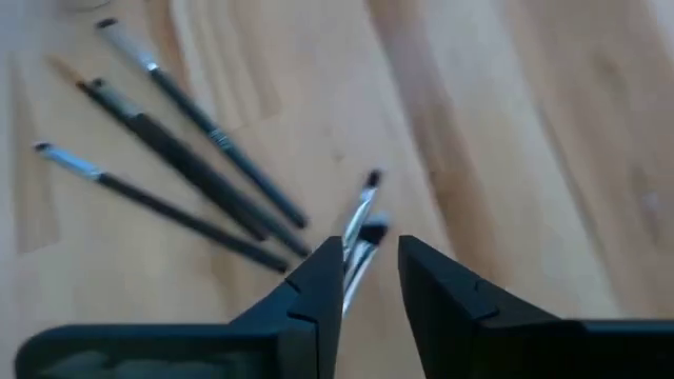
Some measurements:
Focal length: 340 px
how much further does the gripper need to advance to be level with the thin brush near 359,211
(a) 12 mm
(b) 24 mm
(b) 24 mm
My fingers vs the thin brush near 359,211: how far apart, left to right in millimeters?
5 mm to the left
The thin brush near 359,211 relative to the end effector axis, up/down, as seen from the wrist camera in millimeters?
2 mm up
